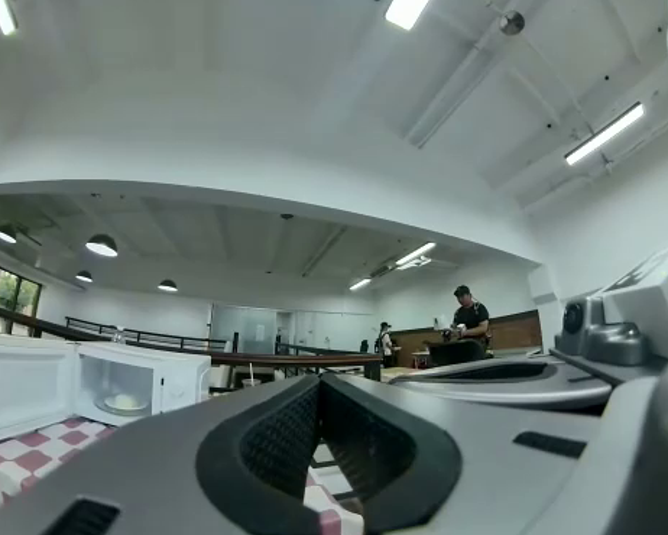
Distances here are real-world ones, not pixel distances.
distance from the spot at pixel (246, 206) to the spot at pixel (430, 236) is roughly 1.82m
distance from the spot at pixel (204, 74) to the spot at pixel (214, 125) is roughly 1.01m
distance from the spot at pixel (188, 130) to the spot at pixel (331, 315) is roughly 4.71m
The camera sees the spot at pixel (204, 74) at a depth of 1.76m.
